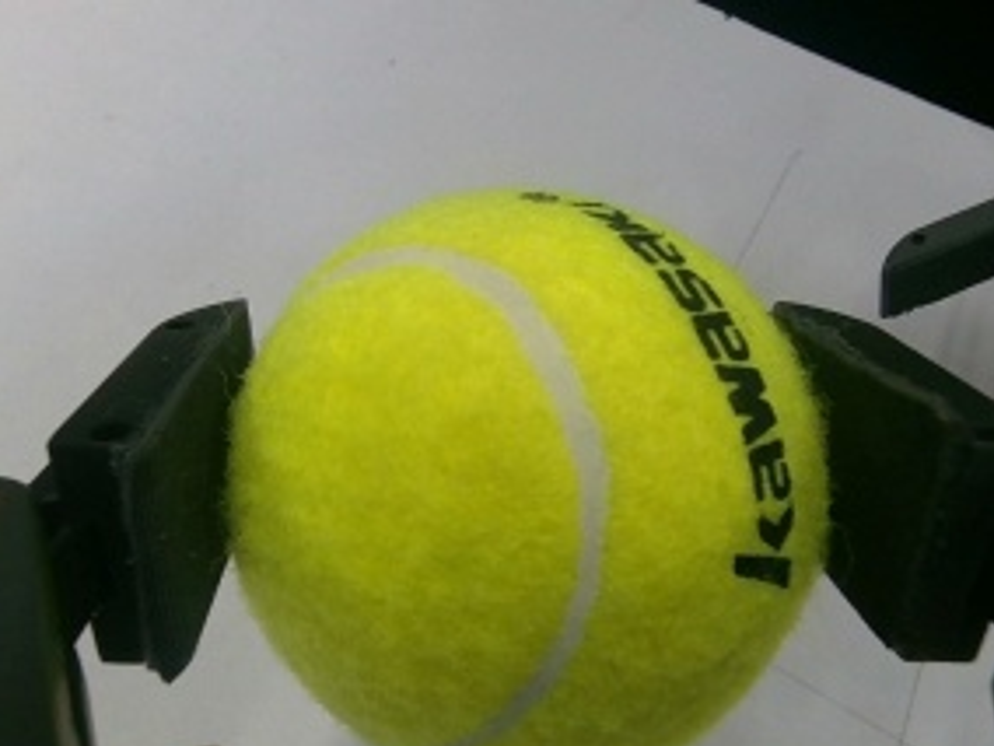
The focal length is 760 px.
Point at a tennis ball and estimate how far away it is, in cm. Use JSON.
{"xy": [533, 499], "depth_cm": 7.3}
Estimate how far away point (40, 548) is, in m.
0.07
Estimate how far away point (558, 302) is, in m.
0.08
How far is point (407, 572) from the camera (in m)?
0.07
